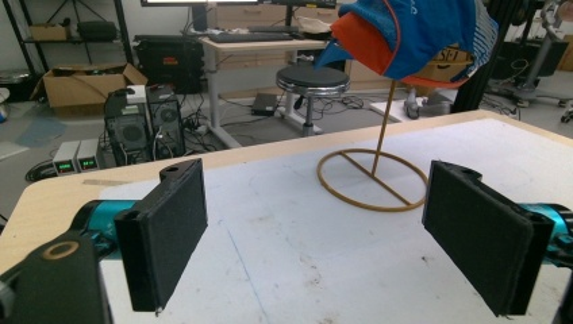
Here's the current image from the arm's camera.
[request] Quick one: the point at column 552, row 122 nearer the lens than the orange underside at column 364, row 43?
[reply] No.
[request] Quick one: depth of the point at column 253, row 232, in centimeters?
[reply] That's 31.8cm.
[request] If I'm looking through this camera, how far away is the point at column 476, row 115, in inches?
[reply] Approximately 27.8in.
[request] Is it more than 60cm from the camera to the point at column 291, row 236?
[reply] No.
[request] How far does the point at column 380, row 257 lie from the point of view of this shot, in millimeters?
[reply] The point at column 380, row 257 sits about 296mm away.
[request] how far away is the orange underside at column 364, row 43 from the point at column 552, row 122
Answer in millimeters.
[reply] That's roughly 3288mm.
